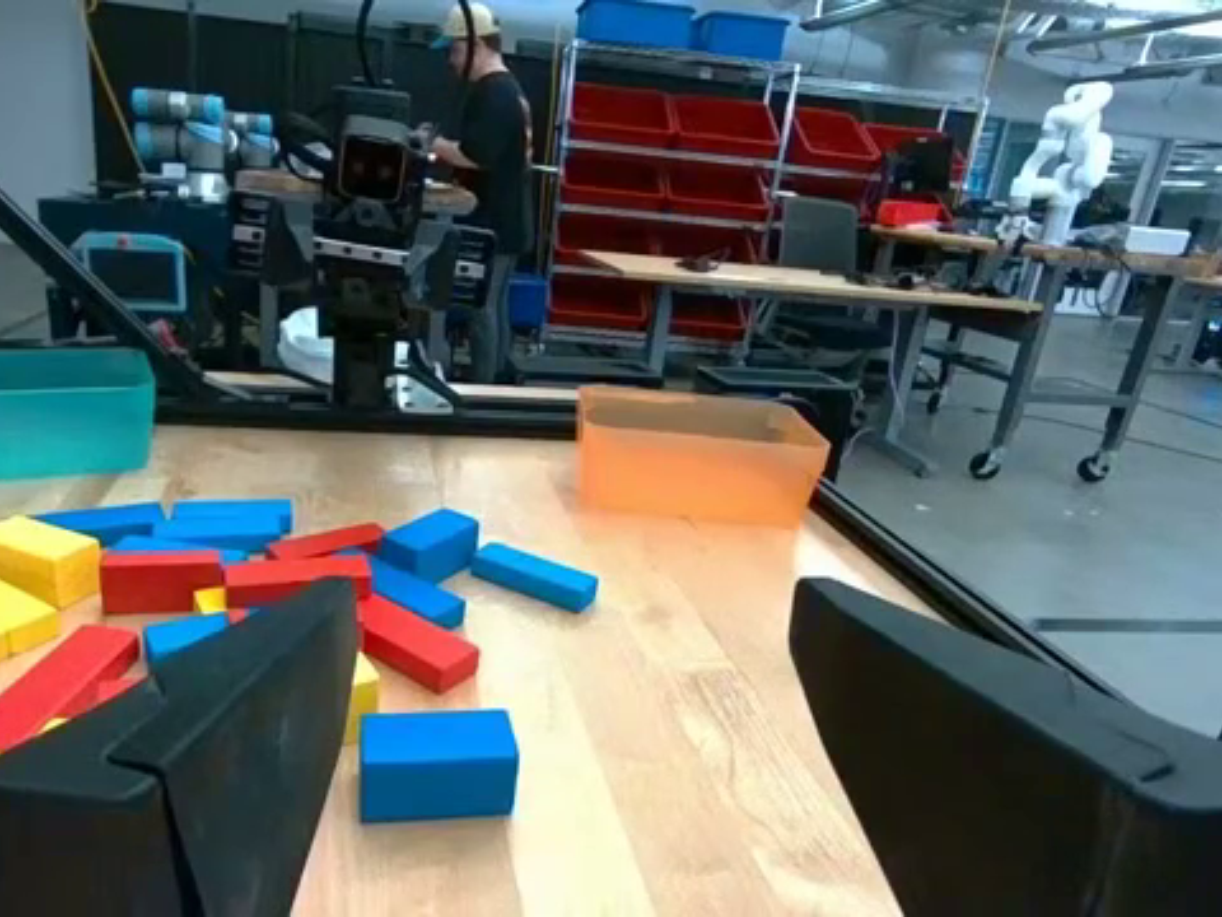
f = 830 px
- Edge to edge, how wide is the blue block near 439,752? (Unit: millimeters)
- The true width of the blue block near 439,752 is 39 mm.
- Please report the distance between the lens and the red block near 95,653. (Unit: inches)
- Relative to the camera, the red block near 95,653 sits at a depth of 14.8 in.
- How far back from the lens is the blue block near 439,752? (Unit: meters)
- The blue block near 439,752 sits 0.314 m from the camera.
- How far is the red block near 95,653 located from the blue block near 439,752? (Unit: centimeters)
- The actual distance between the red block near 95,653 and the blue block near 439,752 is close to 17.5 cm.
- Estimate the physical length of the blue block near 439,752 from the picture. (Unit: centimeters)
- From one end to the other, the blue block near 439,752 is roughly 6.0 cm.
